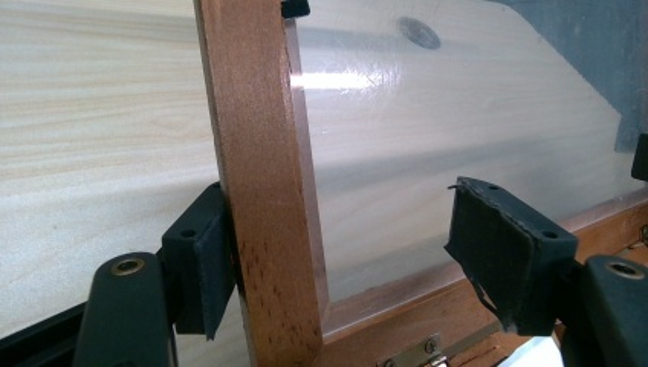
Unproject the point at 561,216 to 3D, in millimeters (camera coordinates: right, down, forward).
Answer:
(180, 25, 247)

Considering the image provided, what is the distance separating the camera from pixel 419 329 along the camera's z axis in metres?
0.09

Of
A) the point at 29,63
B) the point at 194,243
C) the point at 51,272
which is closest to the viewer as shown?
the point at 194,243

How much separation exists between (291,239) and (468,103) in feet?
0.87

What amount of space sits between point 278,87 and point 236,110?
1.1 centimetres

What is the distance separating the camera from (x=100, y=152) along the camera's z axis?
0.488 ft

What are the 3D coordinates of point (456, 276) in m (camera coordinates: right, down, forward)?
(0.040, 0.028, 0.098)

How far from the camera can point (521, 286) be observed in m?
0.07

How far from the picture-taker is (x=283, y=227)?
0.244 ft

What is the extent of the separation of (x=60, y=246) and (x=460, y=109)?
279mm

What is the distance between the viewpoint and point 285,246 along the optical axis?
7.5 centimetres

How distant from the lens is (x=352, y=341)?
0.08m

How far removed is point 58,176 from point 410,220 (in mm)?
171

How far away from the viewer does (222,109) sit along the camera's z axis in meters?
0.07

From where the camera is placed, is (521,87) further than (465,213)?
Yes

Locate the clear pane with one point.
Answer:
(428, 138)

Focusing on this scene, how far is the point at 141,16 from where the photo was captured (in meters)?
0.20
